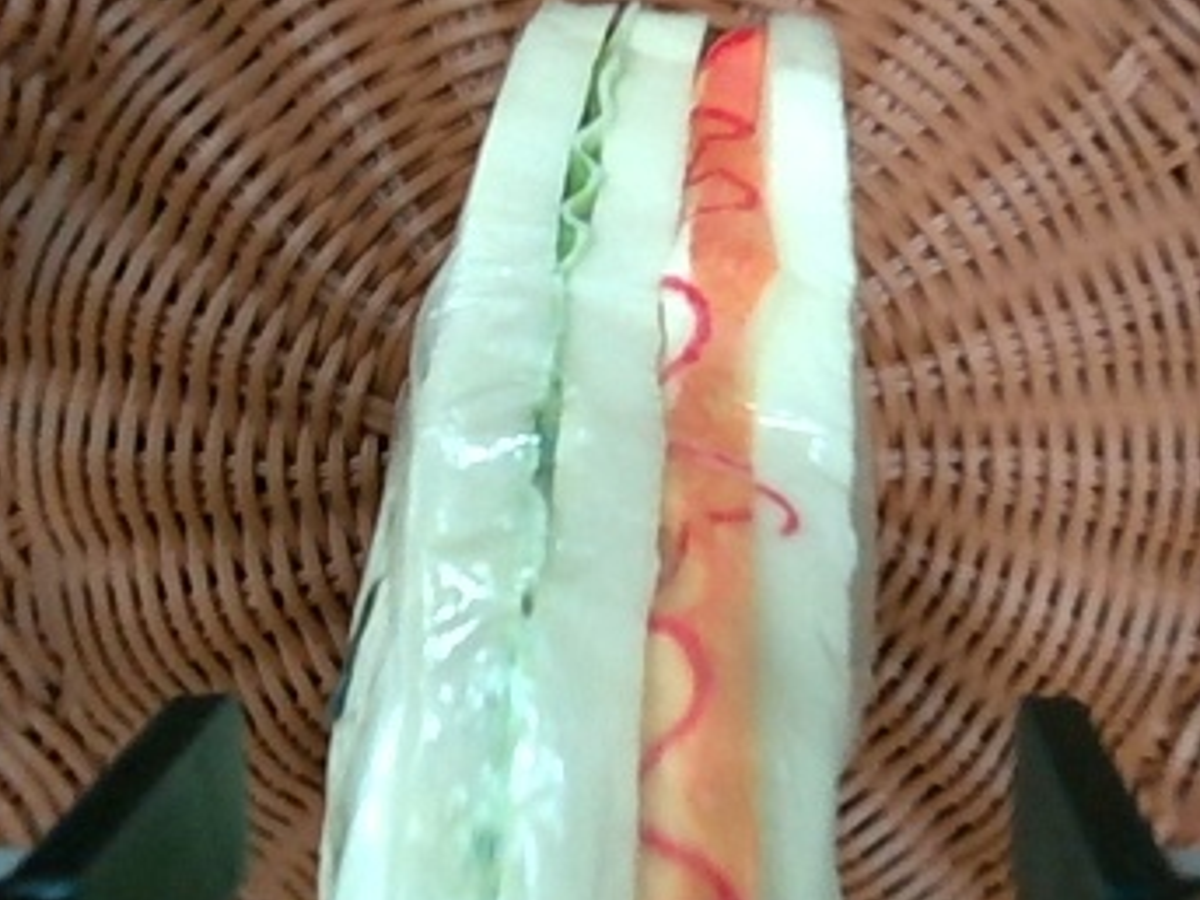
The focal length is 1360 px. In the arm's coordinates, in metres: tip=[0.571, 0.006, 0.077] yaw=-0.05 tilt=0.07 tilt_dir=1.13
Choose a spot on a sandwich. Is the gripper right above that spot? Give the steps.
Sandwich: at (624, 618)
Spot straight below the gripper: (640, 722)
Gap right in the picture ≈ -0.001 m
Gap up in the picture ≈ 0.020 m
Picture right, in the arm's axes = (cos(yaw), sin(yaw)) = (cos(-0.05), sin(-0.05)) = (0.999, -0.050)
Picture up, in the arm's axes = (-sin(yaw), cos(yaw)) = (0.050, 0.999)
Move = gap right × picture right + gap up × picture up = -0.001 × (0.999, -0.050) + 0.020 × (0.050, 0.999) = (0.000, 0.020) m
Goal = tip + move = (0.571, 0.006) + (0.000, 0.020) = (0.571, 0.026) m
Length of the move = √(0.000² + 0.020²) = 0.02000 m
Lined up (within 0.02 m)? 0.02000 ≥ 0.02, so no
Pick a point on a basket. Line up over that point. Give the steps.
Basket: at (29, 131)
Spot straight below the gripper: (640, 722)
Gap right in the picture ≈ -0.101 m
Gap up in the picture ≈ 0.073 m
Picture right, in the arm's axes = (cos(yaw), sin(yaw)) = (cos(-0.05), sin(-0.05)) = (0.999, -0.050)
Picture up, in the arm's axes = (-sin(yaw), cos(yaw)) = (0.050, 0.999)
Move = gap right × picture right + gap up × picture up = -0.101 × (0.999, -0.050) + 0.073 × (0.050, 0.999) = (-0.097, 0.078) m
Goal = tip + move = (0.571, 0.006) + (-0.097, 0.078) = (0.474, 0.084) m
Length of the move = √((-0.097)² + 0.078²) = 0.124 m
Already lined up (within 0.02 m)? 0.124 ≥ 0.02, so no
